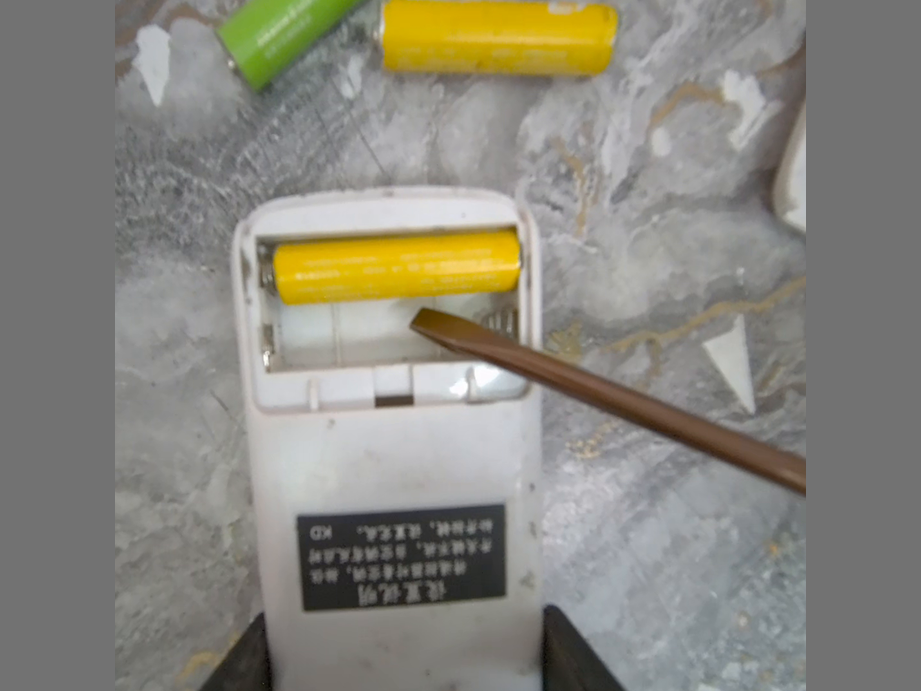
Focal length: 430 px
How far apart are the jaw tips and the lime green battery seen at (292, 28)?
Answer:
Approx. 114 millimetres.
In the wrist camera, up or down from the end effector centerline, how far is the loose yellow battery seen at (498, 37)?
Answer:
105 millimetres up.
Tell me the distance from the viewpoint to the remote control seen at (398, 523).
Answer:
Approx. 76 millimetres.
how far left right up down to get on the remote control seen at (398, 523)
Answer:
1 millimetre to the left, 33 millimetres up.
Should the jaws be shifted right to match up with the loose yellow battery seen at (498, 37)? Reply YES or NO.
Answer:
YES.
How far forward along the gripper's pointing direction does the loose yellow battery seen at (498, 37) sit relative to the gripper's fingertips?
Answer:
Approx. 34 millimetres.
